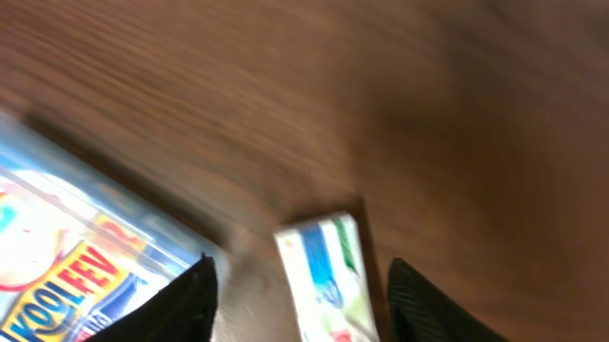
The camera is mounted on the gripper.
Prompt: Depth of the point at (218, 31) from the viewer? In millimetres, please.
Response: 221 mm

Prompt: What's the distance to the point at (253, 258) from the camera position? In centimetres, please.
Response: 21.9 cm

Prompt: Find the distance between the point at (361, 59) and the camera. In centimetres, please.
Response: 22.5 cm

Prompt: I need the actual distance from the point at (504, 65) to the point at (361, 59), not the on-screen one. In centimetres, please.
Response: 10.8 cm

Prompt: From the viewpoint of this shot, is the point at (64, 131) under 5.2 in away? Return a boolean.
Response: false

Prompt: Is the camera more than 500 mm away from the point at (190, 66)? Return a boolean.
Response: false

